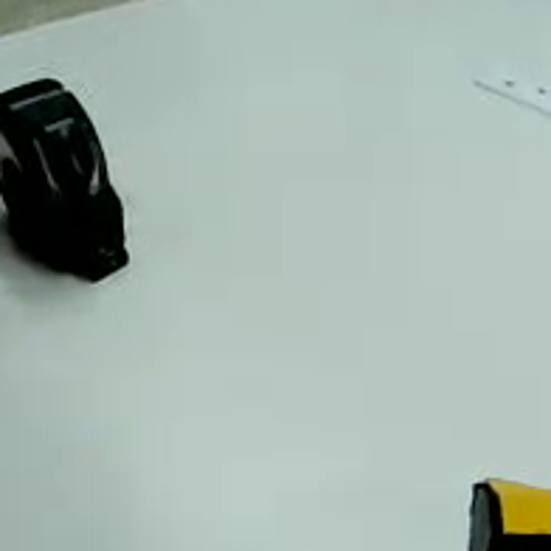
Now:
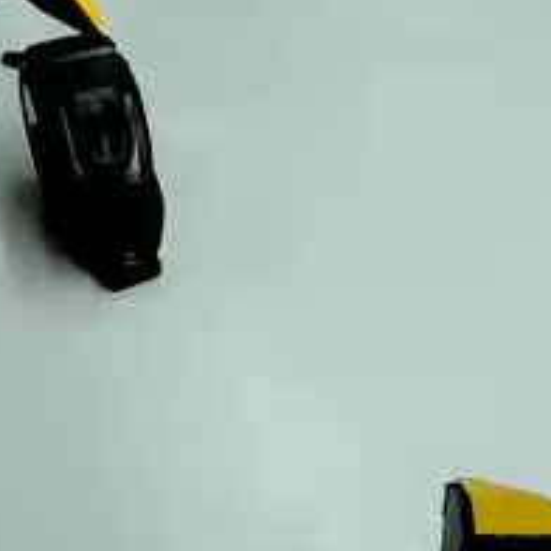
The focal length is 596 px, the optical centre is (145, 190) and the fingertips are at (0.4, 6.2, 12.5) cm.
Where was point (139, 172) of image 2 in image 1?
[98, 184]
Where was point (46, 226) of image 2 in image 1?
[17, 242]
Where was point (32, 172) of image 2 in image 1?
out of view
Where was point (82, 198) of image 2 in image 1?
[50, 213]
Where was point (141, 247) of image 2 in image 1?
[111, 241]
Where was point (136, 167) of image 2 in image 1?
[96, 180]
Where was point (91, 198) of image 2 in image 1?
[64, 207]
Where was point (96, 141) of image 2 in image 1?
[68, 161]
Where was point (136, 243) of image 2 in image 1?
[105, 239]
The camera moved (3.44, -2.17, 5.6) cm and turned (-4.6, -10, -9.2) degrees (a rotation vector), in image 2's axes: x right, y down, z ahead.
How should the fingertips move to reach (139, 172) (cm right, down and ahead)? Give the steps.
In image 1: (98, 184)
Lens distortion: small
Corrected for the turn = (98, 184) rotated by (4.6, 10, 9.2) degrees = (207, 137)
Parallax in x = 207 − 139 = 68 px
Pixels from centre = 207 − 145 = 62 px
Depth = (focal length × move right − pixels from centre × move ahead) / parallax = (596 × 3.44 − 62 × 5.6) / 68 = (2050.24 − 347.2) / 68 = 1703.04 / 68 = 25.0 cm
Right of the camera = (x − centre x) × depth / focal length = (139 − 145) × 25.0 / 596 = -0.3 cm
Down from the camera = (y − centre y) × depth / focal length = (172 − 190) × 25.0 / 596 = -0.8 cm
Offset = (right, down, depth) − fingertips = (-0.3, -0.8, 25.0) − (0.4, 6.2, 12.5) = (-0.7, -7.0, 12.5) cm
Between the fingers? no
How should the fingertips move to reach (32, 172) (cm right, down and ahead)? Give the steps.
In image 1: out of view, so can't triangulate
Estimated depth ≈ 31.3 cm
Right of the camera = (x − centre x) × depth / focal length = (32 − 145) × 31.3 / 596 = -5.9 cm
Down from the camera = (y − centre y) × depth / focal length = (172 − 190) × 31.3 / 596 = -0.9 cm
Offset = (right, down, depth) − fingertips = (-5.9, -0.9, 31.3) − (0.4, 6.2, 12.5) = (-6.3, -7.1, 18.8) cm
Between the fingers? no
